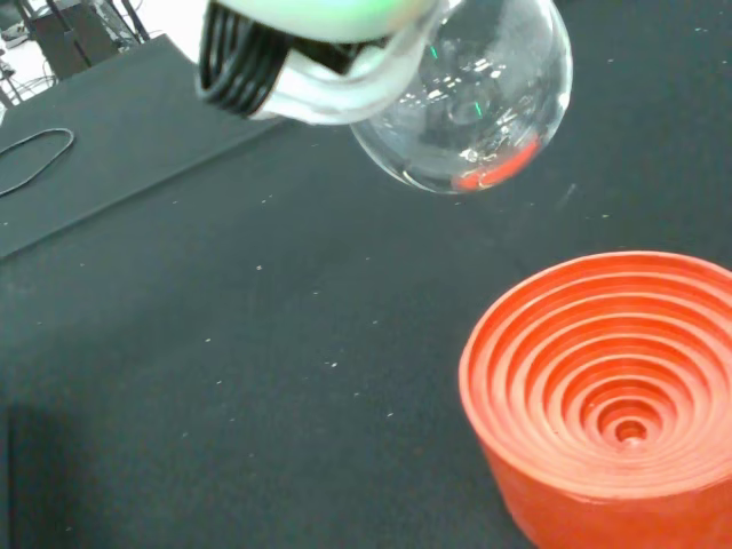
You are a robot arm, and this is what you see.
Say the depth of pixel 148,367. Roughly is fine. About 36 centimeters.
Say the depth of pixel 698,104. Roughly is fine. About 38 centimeters.
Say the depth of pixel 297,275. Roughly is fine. About 38 centimeters.
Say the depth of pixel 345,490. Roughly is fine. About 27 centimeters.
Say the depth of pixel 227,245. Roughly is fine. About 43 centimeters.
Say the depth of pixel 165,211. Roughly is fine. About 48 centimeters.
